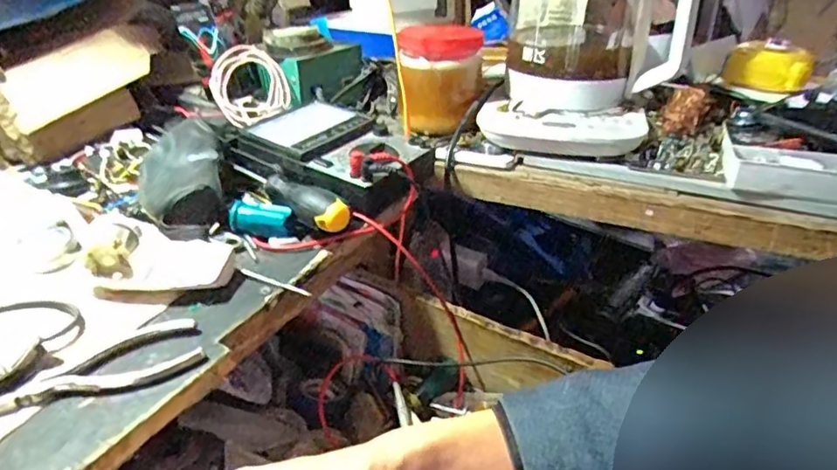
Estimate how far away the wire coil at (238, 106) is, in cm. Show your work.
Edge pixels: (231, 47), (263, 120)
Actual size ≈ 9.2 cm
Size in the image = √((263 - 231)² + (120 - 47)²) = 80 px
Focal length ≈ 580 px
Distance from the camera = focal length × actual size / size in the image = 580 × 9.2 / 80 = 66.7 cm
